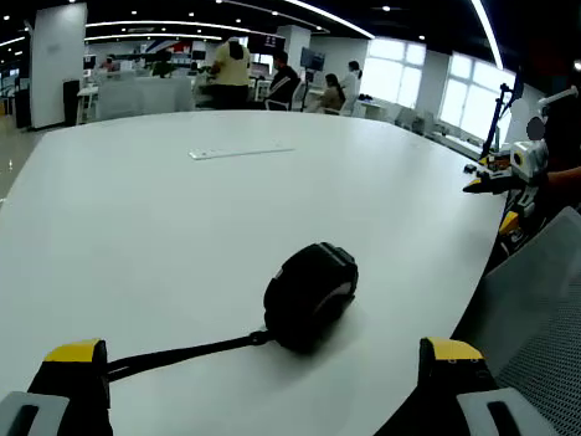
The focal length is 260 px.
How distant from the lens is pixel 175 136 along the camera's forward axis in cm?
68.9

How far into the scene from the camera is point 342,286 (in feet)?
0.675

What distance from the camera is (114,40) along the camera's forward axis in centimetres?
415.0

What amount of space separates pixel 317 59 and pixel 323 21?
1415 mm

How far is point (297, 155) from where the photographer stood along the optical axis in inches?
27.33

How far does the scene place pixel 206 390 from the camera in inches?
6.65

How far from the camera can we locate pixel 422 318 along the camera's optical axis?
271mm

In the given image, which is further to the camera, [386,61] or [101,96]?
[386,61]

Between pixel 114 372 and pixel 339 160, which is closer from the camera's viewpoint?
pixel 114 372

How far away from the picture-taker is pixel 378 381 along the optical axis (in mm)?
198

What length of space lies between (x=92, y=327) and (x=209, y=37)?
268.47 inches

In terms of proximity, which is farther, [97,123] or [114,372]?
[97,123]

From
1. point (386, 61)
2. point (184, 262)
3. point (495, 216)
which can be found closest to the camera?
point (184, 262)

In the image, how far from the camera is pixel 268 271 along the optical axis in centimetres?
30.3

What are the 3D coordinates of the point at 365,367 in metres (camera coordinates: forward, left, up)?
(0.211, -0.072, -0.139)

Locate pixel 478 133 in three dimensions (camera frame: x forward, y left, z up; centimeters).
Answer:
(408.1, -378.9, 165.1)

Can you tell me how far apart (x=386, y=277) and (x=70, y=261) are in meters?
0.406

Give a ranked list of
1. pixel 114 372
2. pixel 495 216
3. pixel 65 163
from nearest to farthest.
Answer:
pixel 114 372, pixel 65 163, pixel 495 216

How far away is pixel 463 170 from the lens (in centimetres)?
105.0

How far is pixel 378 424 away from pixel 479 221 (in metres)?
0.606

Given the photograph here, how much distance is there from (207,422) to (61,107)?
5432mm

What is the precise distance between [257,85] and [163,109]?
2.836m

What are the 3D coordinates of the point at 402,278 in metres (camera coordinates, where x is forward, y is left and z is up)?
(0.329, -0.153, -0.083)
